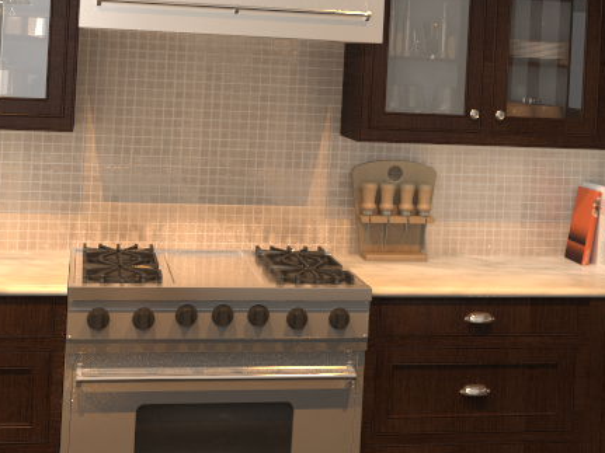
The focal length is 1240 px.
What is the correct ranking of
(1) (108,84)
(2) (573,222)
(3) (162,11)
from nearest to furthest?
(3) (162,11) → (1) (108,84) → (2) (573,222)

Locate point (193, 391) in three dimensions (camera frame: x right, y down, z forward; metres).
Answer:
(-0.33, 0.49, 3.88)

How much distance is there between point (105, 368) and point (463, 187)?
4.94ft

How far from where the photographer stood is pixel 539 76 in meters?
4.27

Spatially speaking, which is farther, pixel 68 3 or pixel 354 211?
pixel 354 211

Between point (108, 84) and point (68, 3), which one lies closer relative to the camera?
point (68, 3)

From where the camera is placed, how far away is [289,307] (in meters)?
3.86

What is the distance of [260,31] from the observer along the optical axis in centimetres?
378

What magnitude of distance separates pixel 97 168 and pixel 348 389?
3.83 feet

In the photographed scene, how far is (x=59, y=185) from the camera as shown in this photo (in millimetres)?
4337

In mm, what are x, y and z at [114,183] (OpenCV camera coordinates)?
(-649, -155, 4367)

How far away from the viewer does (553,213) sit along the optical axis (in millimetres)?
4659

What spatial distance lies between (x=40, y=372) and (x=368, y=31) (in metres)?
1.41

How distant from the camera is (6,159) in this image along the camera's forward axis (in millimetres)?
4292

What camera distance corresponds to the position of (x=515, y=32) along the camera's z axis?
167 inches

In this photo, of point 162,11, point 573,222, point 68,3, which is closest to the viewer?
point 162,11

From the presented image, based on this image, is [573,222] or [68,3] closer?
[68,3]

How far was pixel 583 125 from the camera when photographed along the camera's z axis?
4315 millimetres

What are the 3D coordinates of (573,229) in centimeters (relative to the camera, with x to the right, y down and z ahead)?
(101, 1, 462)

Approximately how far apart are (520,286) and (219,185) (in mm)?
1122

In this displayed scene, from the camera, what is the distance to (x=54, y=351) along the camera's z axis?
3.81 m

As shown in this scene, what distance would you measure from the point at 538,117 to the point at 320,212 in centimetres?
85

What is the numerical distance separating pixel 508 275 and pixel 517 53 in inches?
30.0
